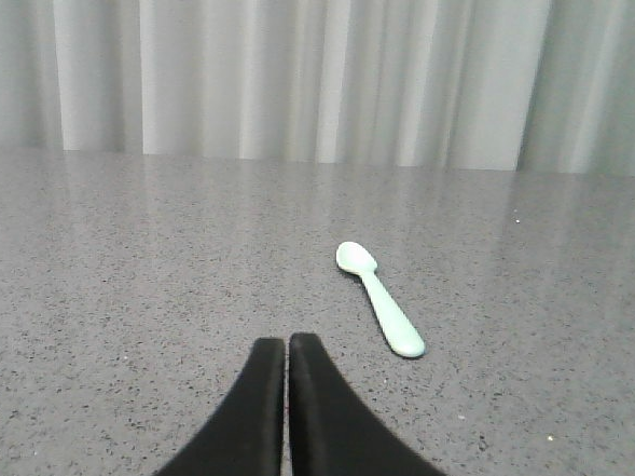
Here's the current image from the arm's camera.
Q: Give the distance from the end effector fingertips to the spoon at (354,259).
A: 32.9 cm
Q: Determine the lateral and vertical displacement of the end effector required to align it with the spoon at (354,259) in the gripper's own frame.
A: 6.4 cm to the right; 11.0 cm down
